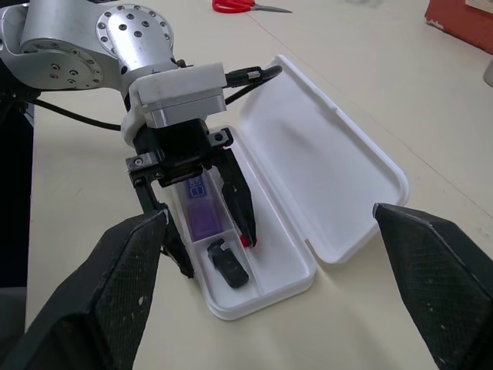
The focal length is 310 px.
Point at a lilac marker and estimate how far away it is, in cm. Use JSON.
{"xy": [204, 221], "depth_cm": 26.1}
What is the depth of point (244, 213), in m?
0.230
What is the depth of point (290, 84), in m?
0.277
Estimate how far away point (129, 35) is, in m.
0.217
